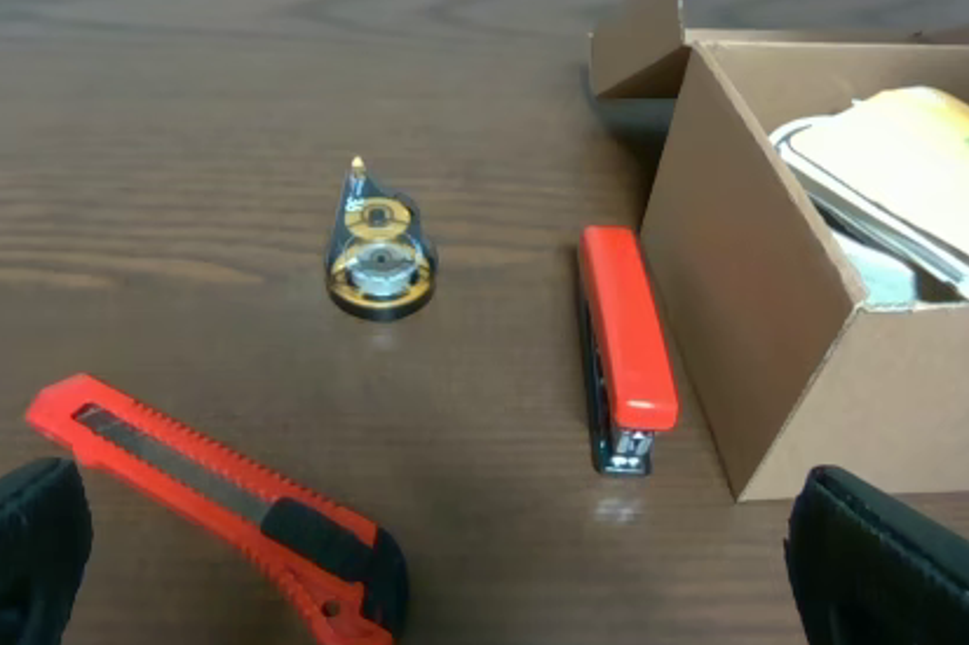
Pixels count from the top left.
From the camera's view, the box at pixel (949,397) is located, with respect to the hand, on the right.
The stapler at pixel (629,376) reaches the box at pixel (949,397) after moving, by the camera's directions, 87 millimeters to the right, 3 millimeters down and 22 millimeters back.
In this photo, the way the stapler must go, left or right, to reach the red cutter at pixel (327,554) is left.
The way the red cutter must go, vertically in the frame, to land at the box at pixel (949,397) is up.
